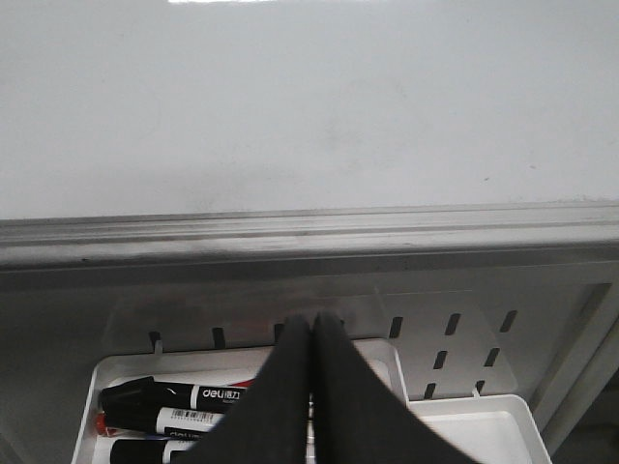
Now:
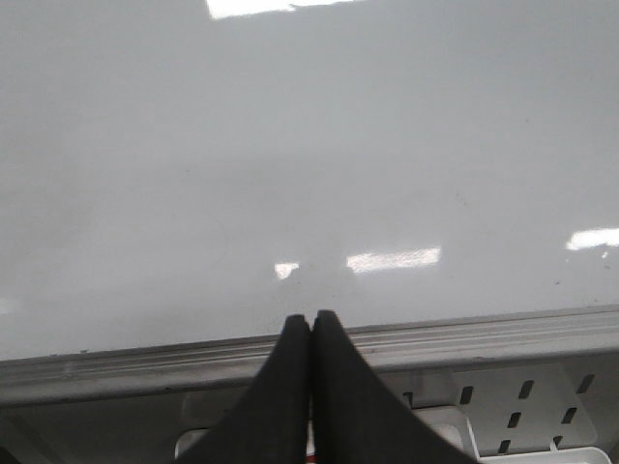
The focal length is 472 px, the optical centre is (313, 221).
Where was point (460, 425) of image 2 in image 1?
[389, 361]
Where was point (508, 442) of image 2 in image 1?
[433, 385]
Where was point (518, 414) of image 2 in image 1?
[445, 353]
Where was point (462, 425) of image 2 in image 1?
[391, 361]
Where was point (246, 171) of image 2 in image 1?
[185, 44]
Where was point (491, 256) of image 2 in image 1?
[426, 149]
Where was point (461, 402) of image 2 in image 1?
[391, 335]
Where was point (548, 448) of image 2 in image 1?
[471, 393]
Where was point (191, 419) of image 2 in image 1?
[112, 342]
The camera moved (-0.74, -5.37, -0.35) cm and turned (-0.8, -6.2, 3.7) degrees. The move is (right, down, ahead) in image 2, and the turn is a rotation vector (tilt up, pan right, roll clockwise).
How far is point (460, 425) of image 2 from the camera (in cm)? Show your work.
Same point in image 1: (389, 361)
Lens distortion: small
Corrected for the turn = (389, 361) rotated by (0.8, 6.2, -3.7) degrees = (451, 350)
Shift in y = 350 − 425 = -75 px
Pixels from centre = 350 − 221 = 129 px
Depth = (focal length × move down − pixels from centre × move ahead) ÷ shift = (472 × (-5.37) − 129 × (-0.35)) ÷ (-75) = (-2534.64 − (-45.15)) ÷ (-75) = -2489.49 ÷ (-75) = 33.2 cm
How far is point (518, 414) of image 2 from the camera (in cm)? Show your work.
Same point in image 1: (445, 353)
Lens distortion: small
Corrected for the turn = (445, 353) rotated by (0.8, 6.2, -3.7) degrees = (510, 340)
Shift in y = 340 − 414 = -74 px
Pixels from centre = 340 − 221 = 119 px
Depth = (focal length × move down − pixels from centre × move ahead) ÷ shift = (472 × (-5.37) − 119 × (-0.35)) ÷ (-74) = (-2534.64 − (-41.65)) ÷ (-74) = -2492.99 ÷ (-74) = 33.7 cm
